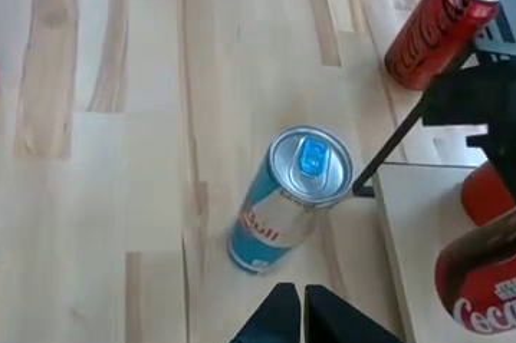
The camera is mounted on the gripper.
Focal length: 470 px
<question>In this image, is the blue-and-silver can narrower than 20 mm?
A) Yes
B) No</question>
<answer>B)</answer>
<question>Estimate the camera's range to the blue-and-silver can.
A) 265 mm
B) 186 mm</question>
<answer>A)</answer>
